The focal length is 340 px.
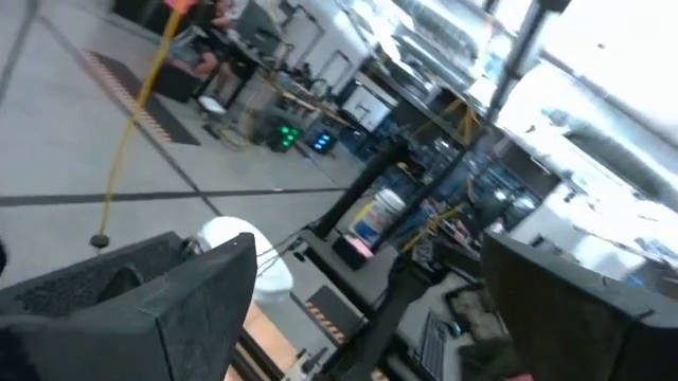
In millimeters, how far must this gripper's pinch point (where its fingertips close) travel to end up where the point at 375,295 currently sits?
937

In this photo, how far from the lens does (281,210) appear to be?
12.069 ft

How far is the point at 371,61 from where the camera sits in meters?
5.18

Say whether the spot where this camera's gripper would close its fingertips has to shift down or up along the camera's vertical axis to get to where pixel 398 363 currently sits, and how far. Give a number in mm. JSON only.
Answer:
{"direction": "down", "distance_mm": 457}

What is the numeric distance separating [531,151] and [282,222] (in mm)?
3316

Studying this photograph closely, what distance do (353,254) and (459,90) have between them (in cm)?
445.0

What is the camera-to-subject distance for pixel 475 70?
469.6 centimetres

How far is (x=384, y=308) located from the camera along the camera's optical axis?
0.66 metres

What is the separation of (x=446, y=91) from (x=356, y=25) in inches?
66.32

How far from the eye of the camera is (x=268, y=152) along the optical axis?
5032 millimetres

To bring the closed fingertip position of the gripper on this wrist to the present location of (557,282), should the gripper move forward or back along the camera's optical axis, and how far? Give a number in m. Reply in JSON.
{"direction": "back", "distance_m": 0.035}

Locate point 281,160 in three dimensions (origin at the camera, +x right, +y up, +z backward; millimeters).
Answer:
(-905, 503, -5149)

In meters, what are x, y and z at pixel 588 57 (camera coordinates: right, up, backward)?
(2.436, 1.346, -3.348)

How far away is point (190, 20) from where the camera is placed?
4372 mm

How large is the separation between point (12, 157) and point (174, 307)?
2.54m

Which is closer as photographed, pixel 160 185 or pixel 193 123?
pixel 160 185

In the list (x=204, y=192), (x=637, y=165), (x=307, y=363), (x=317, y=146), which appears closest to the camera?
(x=307, y=363)

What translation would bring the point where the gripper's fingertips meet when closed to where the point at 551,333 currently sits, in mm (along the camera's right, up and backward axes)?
(38, -13, 32)

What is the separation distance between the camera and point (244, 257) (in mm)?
93

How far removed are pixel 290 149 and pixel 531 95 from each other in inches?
136.80

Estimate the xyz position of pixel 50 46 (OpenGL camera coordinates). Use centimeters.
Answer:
(-274.8, 139.6, -320.2)

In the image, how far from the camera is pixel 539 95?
388.8cm

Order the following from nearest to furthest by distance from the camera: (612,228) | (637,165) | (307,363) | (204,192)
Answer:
(307,363), (204,192), (637,165), (612,228)

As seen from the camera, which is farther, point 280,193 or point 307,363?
point 280,193

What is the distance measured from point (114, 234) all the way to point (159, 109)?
227.0 cm

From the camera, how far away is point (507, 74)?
2.77 meters

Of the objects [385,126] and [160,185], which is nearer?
[160,185]
